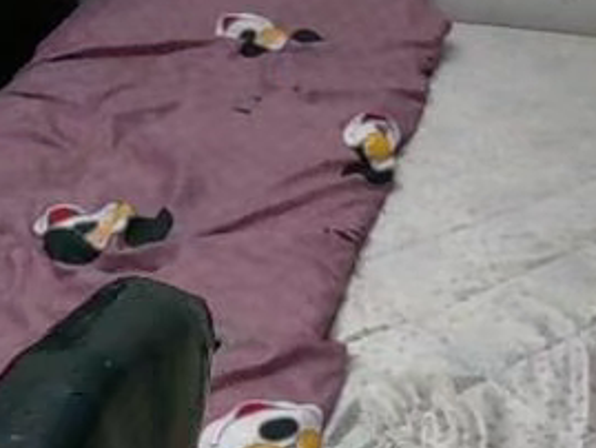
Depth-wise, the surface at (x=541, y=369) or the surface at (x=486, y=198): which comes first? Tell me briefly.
The surface at (x=541, y=369), by the look of it.

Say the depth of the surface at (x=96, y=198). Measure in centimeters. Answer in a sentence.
I'd estimate 87.8 centimeters.

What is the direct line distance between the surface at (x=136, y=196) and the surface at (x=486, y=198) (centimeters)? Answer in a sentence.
It's about 35.1 centimeters.

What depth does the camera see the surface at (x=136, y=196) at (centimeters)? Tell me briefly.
87.9 centimeters, roughly.

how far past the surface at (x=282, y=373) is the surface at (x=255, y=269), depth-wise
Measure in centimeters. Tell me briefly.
Roughly 10.7 centimeters.

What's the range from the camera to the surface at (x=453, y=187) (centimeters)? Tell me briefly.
95.9 centimeters, roughly.

